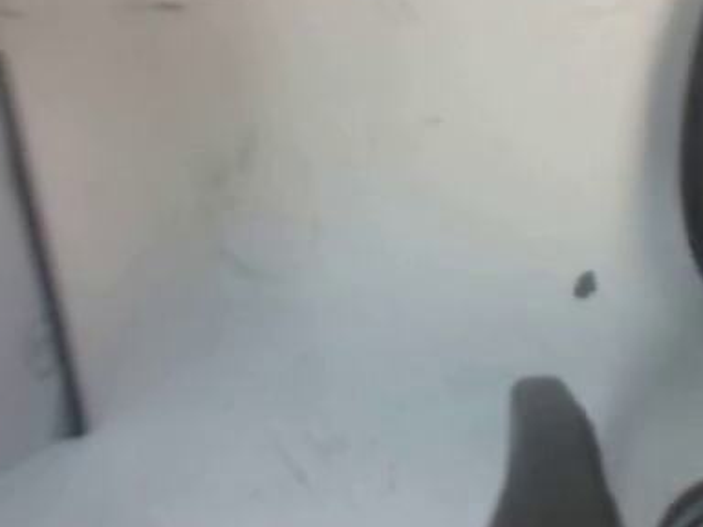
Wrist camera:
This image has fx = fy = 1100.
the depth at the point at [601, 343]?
16.3 cm.

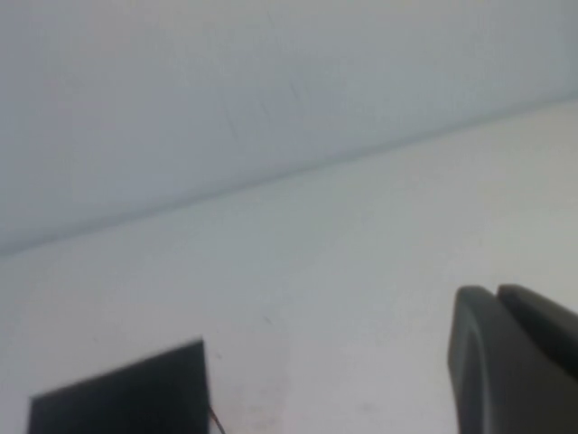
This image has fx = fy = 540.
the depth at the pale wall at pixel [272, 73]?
66.0 cm.

